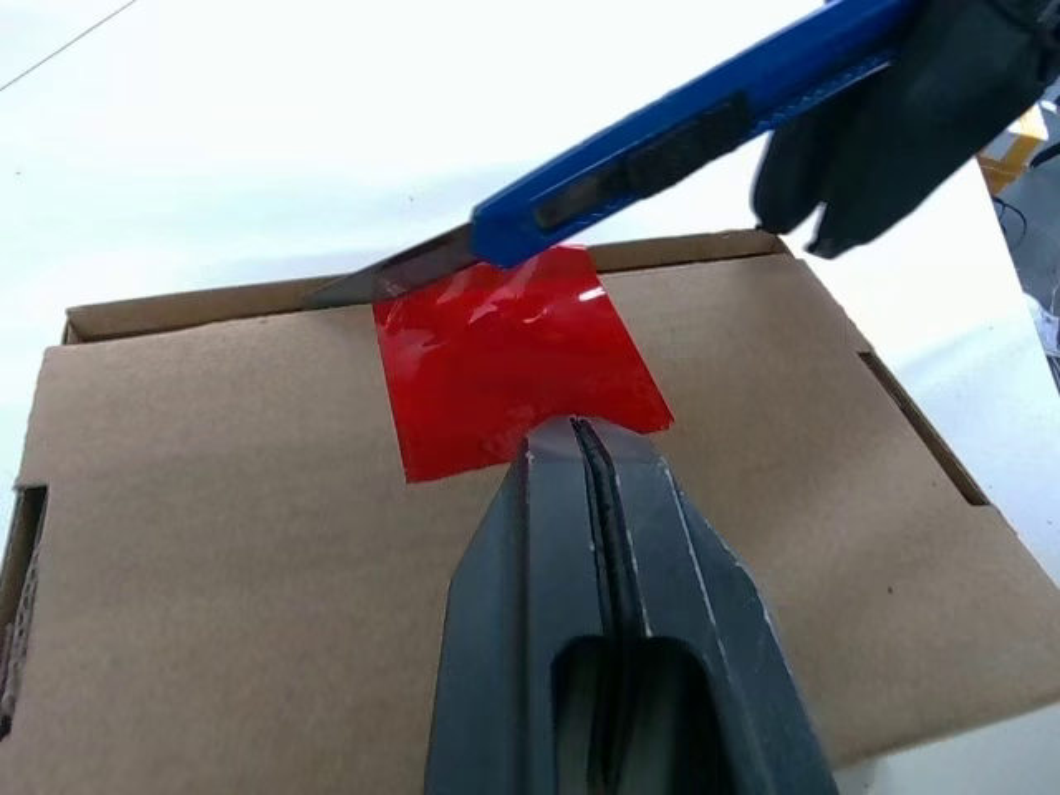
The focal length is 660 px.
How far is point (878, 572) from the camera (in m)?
0.100
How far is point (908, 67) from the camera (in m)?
0.106
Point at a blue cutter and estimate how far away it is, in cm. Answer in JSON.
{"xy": [845, 42], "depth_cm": 10.2}
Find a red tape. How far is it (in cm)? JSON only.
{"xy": [491, 351], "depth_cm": 11.6}
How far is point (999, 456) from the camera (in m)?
0.200
